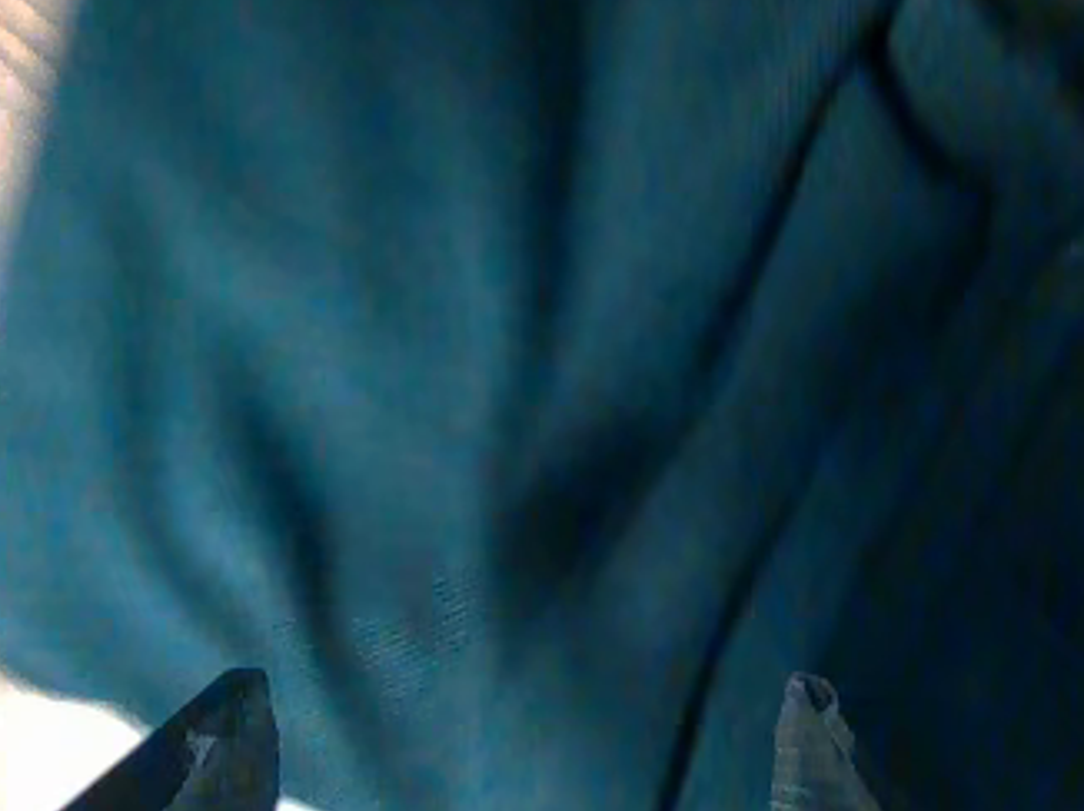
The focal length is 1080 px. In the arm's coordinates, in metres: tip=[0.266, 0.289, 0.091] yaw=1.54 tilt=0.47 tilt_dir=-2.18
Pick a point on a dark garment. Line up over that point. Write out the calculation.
Dark garment: at (646, 344)
Spot straight below the gripper: (740, 491)
Gap right in the image ≈ -0.017 m
Gap up in the image ≈ 0.022 m
Image right, in the arm's axes = (cos(yaw), sin(yaw)) = (cos(1.54), sin(1.54)) = (0.031, 1.000)
Image up, in the arm's axes = (-sin(yaw), cos(yaw)) = (-1.000, 0.031)
Move = gap right × image right + gap up × image up = -0.017 × (0.031, 1.000) + 0.022 × (-1.000, 0.031) = (-0.023, -0.016) m
Goal = tip + move = (0.266, 0.289) + (-0.023, -0.016) = (0.243, 0.273) m
Length of the move = √((-0.023)² + (-0.016)²) = 0.028 m
Lined up to begin with (within 0.02 m)? 0.028 ≥ 0.02, so no
